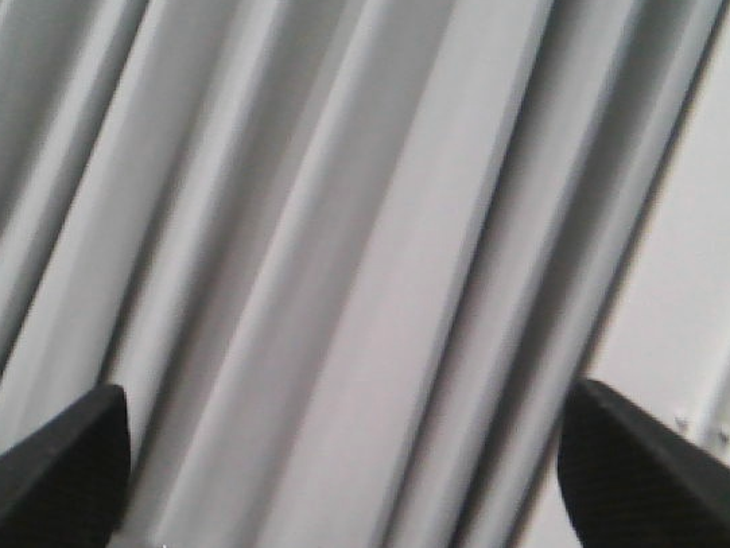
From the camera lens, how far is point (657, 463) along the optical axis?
88mm

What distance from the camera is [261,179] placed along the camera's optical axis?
29.78 inches

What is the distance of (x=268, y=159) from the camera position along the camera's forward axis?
75.5cm

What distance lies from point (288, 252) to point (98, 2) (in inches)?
14.13

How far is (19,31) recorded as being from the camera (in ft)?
2.37

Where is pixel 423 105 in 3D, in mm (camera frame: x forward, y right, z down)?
(728, 65, -187)

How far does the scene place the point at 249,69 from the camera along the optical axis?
707mm

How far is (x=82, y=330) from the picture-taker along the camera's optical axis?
0.73 m

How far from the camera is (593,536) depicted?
0.354 feet

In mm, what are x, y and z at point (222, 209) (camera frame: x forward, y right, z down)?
(732, -159, -72)

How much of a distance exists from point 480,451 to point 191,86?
1.727 ft

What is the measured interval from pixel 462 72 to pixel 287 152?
216mm

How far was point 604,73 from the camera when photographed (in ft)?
2.27

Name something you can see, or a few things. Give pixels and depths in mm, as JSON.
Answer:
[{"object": "pale wall panel", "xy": [727, 278], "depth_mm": 659}]

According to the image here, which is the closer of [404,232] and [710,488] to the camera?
[710,488]

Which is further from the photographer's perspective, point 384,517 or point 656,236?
point 384,517

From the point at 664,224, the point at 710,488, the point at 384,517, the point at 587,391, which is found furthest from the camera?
the point at 384,517

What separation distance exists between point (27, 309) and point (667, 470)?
0.79m
